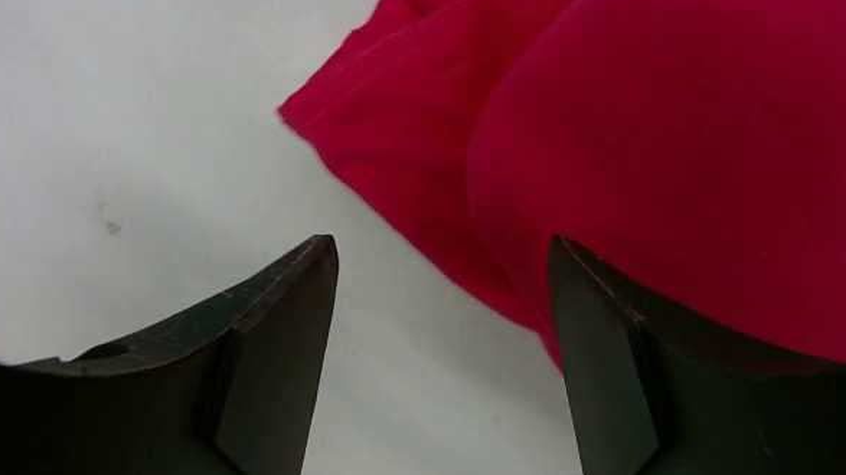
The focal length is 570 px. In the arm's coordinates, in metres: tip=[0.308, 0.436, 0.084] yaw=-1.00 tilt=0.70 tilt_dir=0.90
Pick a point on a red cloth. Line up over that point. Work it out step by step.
Red cloth: pixel (666, 91)
Going straight down, the gripper lands at: (476, 203)
Gap right in the picture ≈ 0.057 m
Gap up in the picture ≈ 0.039 m
Picture right, in the arm's axes = (cos(yaw), sin(yaw)) = (cos(-1.00), sin(-1.00)) = (0.540, -0.841)
Picture up, in the arm's axes = (-sin(yaw), cos(yaw)) = (0.841, 0.540)
Move = gap right × picture right + gap up × picture up = 0.057 × (0.540, -0.841) + 0.039 × (0.841, 0.540) = (0.064, -0.027) m
New position = tip + move = (0.308, 0.436) + (0.064, -0.027) = (0.372, 0.409) m
Length of the move = √(0.064² + (-0.027)²) = 0.069 m
Lined up to begin with (within 0.02 m)? 0.069 ≥ 0.02, so no
